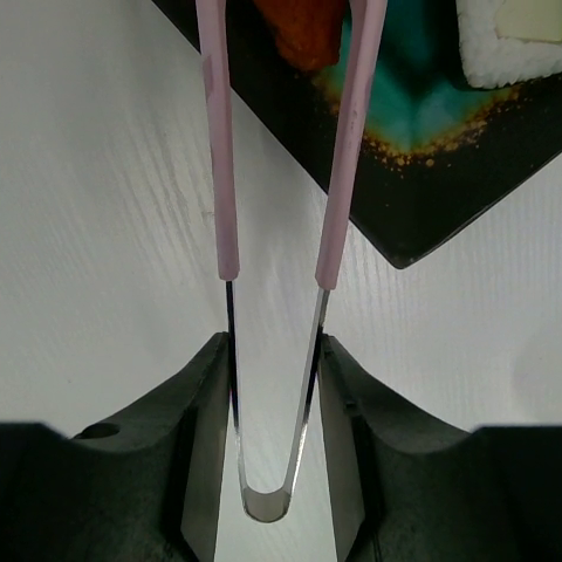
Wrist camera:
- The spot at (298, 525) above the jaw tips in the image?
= no
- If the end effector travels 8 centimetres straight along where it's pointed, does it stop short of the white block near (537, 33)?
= no
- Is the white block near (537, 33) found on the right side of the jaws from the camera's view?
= yes
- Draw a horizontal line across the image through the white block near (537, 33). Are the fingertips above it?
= no
